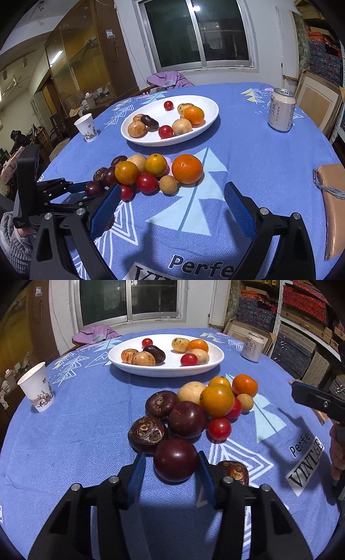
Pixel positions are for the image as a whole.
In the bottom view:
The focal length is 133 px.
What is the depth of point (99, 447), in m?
0.134
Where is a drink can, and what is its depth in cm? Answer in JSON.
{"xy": [252, 347], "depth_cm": 29.6}
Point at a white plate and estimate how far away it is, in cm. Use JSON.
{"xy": [166, 371], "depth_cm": 18.5}
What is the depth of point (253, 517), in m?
0.051
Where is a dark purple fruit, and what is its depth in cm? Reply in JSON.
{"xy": [176, 460], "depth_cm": 9.8}
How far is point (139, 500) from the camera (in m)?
0.102
